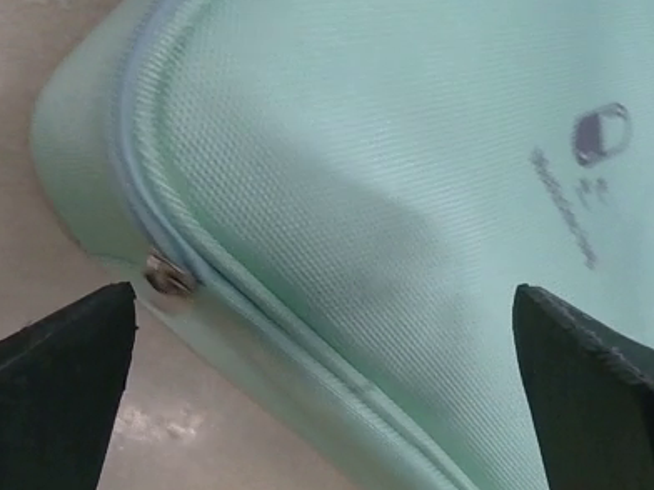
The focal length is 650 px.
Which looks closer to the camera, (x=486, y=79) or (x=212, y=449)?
(x=486, y=79)

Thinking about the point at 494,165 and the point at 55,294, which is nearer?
the point at 494,165

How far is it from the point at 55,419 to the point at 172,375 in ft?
0.427

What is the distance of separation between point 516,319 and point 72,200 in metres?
0.124

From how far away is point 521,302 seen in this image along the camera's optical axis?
14.0 cm

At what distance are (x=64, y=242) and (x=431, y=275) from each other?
120mm

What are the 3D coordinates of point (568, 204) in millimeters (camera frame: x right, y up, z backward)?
(77, 13, -203)

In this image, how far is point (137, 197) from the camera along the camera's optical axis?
135mm

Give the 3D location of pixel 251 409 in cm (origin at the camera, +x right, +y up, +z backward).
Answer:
(-2.9, -6.4, -26.1)

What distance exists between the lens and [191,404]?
247mm

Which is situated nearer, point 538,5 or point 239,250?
point 239,250

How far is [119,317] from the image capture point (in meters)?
0.142

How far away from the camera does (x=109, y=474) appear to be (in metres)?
0.232

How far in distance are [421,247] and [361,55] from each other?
2.02 inches

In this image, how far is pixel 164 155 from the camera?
5.28 inches

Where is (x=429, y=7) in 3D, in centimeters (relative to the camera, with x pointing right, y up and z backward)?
(2.7, 6.3, -16.8)

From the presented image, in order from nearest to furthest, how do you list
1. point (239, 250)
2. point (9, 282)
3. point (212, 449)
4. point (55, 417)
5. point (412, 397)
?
point (55, 417) < point (239, 250) < point (412, 397) < point (9, 282) < point (212, 449)

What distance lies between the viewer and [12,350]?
106 millimetres

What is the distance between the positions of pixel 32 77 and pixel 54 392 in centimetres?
12.8

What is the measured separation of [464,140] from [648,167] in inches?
3.89

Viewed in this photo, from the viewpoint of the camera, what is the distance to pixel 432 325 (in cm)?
17.4

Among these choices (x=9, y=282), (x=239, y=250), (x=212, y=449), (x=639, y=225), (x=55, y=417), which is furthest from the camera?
(x=212, y=449)

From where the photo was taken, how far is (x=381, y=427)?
170 mm
